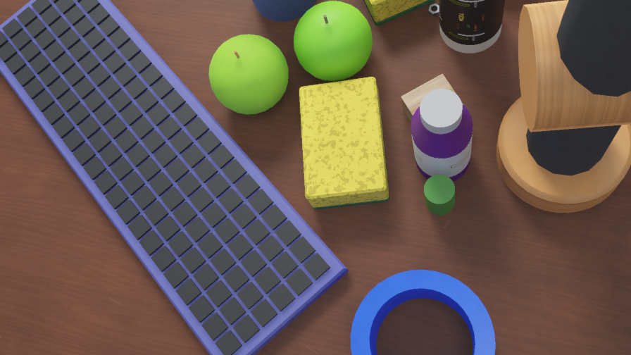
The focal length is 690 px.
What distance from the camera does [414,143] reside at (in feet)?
1.747

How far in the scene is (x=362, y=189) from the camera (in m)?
0.558

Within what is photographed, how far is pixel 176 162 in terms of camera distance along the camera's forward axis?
617 mm

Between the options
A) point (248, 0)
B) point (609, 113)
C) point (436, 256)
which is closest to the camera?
point (609, 113)

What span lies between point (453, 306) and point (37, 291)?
36.8cm

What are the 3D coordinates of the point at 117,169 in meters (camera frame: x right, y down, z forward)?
(-0.180, -0.007, 0.626)

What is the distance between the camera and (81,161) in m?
0.635

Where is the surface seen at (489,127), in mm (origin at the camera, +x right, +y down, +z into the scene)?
(149, -43, 591)

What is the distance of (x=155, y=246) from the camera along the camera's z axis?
595 mm

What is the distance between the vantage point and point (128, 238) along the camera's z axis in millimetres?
605

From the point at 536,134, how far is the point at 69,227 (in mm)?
418

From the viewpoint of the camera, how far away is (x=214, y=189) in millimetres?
602

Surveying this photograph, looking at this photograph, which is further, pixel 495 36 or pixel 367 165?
pixel 495 36

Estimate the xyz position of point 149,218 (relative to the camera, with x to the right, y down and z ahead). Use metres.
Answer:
(-0.146, 0.036, 0.605)

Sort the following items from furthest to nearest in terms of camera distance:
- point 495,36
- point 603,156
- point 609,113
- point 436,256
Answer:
point 495,36
point 436,256
point 603,156
point 609,113

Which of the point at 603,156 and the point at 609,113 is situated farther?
the point at 603,156

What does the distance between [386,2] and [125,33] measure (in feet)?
0.841

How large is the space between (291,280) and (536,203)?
20.6 cm

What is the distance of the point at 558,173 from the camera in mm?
530

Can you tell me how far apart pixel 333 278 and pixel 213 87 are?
196 millimetres

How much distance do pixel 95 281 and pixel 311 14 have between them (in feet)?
0.994

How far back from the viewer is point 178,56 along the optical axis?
2.205ft

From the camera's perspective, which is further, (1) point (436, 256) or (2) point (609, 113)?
(1) point (436, 256)
